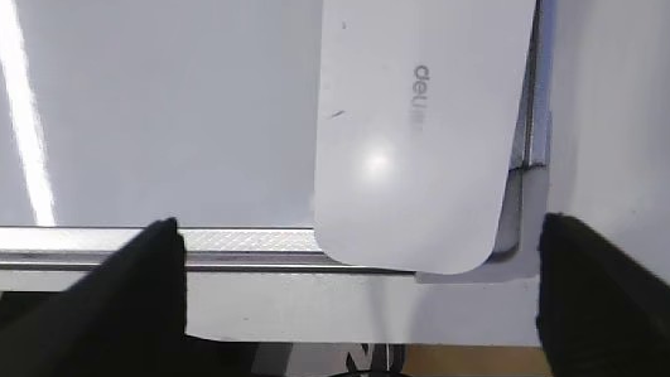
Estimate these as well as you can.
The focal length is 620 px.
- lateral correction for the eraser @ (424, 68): Right
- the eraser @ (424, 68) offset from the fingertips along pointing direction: 8 centimeters
